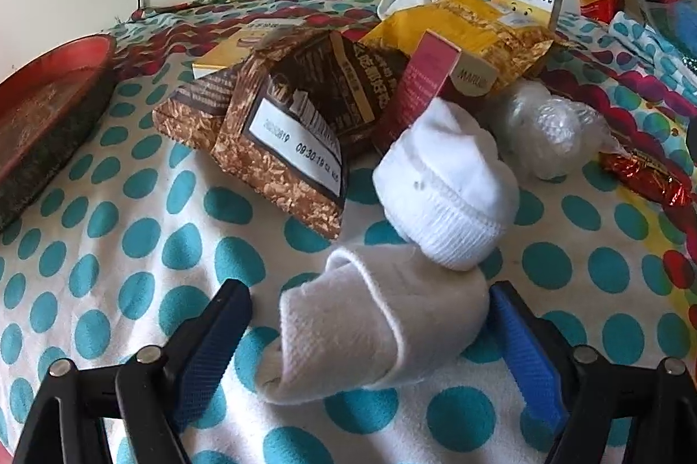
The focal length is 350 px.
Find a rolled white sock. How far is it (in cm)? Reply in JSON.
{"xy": [447, 186], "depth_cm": 10.4}
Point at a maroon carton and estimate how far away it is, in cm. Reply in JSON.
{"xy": [430, 79], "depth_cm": 14.2}
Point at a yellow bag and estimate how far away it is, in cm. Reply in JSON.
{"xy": [464, 34], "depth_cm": 18.9}
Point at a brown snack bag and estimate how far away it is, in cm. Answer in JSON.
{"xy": [289, 129], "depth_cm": 13.2}
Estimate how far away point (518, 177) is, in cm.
17.2
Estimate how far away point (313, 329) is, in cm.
8.3
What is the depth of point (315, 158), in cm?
13.4
